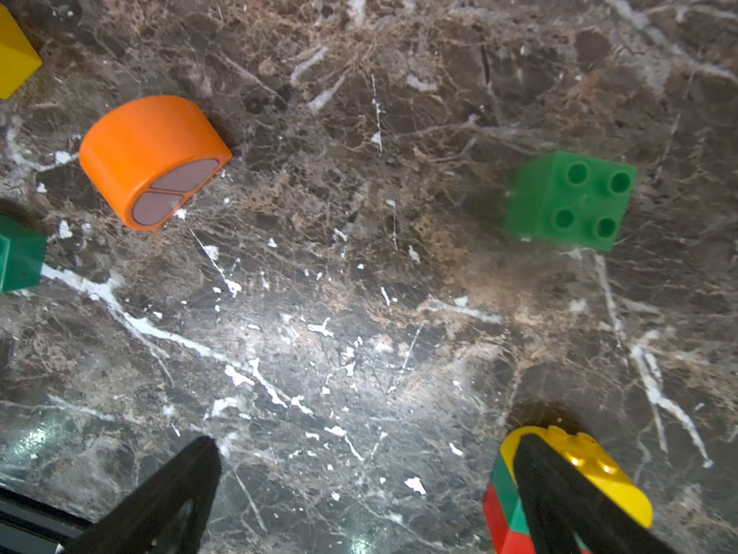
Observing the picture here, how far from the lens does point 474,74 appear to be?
15.3 centimetres

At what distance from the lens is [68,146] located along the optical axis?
0.175m

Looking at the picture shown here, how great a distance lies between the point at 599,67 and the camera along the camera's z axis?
0.148 meters

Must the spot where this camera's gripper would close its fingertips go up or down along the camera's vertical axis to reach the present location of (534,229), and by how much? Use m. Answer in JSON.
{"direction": "up", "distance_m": 0.069}

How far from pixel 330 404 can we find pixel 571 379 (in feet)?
0.457

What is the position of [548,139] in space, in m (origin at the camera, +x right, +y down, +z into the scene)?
(0.090, -0.064, 0.155)

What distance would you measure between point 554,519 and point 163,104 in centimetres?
20.6

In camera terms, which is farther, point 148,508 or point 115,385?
point 115,385

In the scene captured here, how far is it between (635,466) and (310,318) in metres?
0.205

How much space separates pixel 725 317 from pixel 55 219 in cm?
37.8

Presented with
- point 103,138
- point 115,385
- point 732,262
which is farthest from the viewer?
point 115,385

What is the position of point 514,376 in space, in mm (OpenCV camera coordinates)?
(83, 53, 178)

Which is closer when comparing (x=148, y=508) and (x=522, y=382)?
(x=148, y=508)

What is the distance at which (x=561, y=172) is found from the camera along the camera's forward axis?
122mm

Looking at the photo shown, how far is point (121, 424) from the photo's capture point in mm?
205

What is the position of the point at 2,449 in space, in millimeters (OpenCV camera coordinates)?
(-257, 113, 217)

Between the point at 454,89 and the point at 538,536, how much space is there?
0.168 m

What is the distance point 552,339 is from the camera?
0.172 metres

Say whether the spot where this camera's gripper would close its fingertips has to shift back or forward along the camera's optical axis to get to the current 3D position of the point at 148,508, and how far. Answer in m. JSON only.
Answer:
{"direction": "back", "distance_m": 0.029}

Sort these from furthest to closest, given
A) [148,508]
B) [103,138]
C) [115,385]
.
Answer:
[115,385] → [103,138] → [148,508]

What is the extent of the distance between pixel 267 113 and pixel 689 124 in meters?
0.209

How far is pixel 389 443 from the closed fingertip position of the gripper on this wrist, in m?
0.107

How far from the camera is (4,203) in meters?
0.185

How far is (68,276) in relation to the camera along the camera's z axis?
189mm

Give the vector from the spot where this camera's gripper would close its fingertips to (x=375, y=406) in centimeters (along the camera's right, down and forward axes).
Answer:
(0.4, 2.2, 9.2)

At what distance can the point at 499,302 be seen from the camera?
171 mm
